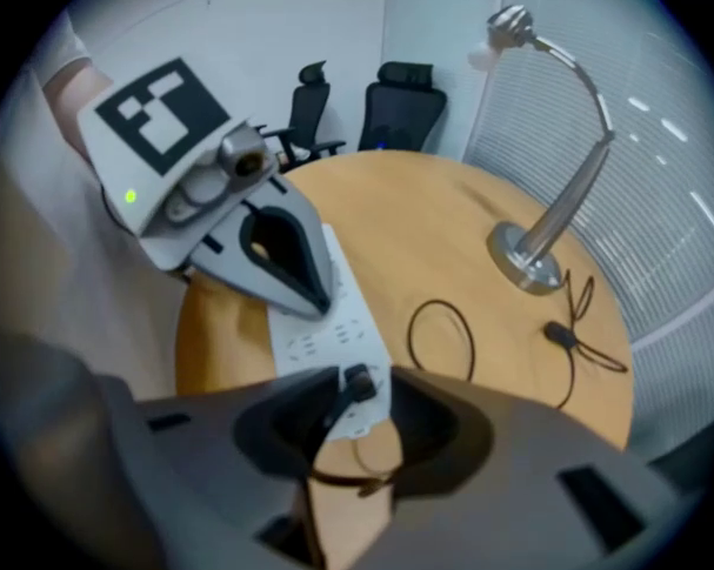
How far from the camera would you say the spot at x=456, y=341 is, in mm?
=> ~169 millimetres
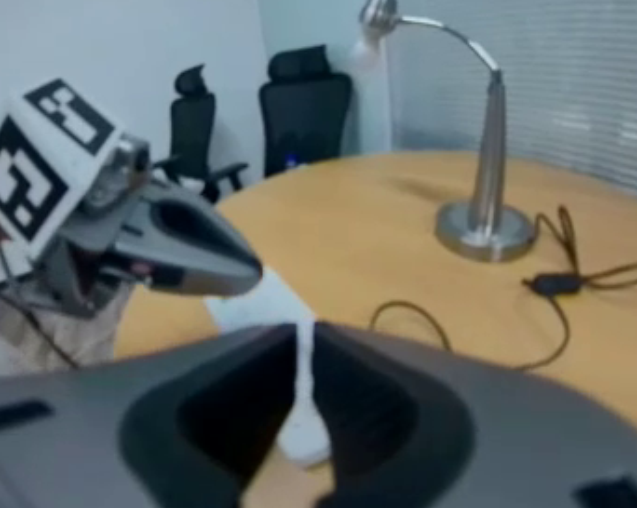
How far from the camera would you say the spot at x=231, y=218 is, in mm?
=> ~561 millimetres
